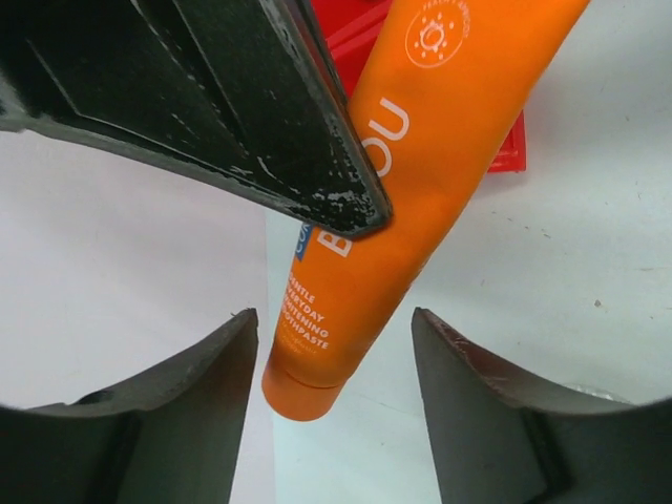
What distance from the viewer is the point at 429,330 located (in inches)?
5.32

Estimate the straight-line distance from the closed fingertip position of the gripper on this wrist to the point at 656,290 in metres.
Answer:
0.219

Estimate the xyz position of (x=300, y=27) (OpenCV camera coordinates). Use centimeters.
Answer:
(-0.7, -4.4, 7.8)

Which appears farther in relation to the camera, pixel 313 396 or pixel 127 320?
pixel 127 320

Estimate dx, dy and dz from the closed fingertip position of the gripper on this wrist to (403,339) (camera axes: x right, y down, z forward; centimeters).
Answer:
(6.7, 6.8, 26.6)

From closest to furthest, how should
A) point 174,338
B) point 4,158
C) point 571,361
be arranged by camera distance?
point 571,361
point 4,158
point 174,338

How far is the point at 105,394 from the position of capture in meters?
0.071

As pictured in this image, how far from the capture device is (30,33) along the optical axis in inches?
3.25

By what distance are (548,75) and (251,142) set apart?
0.276 m

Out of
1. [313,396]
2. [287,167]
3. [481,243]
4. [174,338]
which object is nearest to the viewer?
[287,167]

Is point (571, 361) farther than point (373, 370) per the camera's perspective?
No

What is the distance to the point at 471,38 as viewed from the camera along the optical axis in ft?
0.257

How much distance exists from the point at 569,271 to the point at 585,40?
0.502 feet

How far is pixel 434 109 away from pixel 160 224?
0.508 m

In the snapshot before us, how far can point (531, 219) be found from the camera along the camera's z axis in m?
0.304

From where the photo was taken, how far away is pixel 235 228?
0.591m

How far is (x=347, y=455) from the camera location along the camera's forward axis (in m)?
0.506

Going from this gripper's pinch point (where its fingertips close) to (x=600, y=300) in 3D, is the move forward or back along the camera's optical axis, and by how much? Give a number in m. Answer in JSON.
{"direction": "forward", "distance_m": 0.123}

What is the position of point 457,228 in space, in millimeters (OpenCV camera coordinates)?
(102, -23, 355)

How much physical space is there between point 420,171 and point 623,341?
251mm

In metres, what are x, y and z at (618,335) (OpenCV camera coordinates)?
(0.183, 0.052, 0.266)

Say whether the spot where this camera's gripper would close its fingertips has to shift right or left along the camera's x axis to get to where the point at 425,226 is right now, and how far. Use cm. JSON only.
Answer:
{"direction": "right", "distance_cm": 2.2}

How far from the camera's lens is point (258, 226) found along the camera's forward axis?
2.012 ft

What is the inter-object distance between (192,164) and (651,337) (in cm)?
28.6

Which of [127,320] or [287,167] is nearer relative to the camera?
[287,167]

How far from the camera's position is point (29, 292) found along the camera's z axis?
1.471ft

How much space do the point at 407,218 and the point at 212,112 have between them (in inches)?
1.92
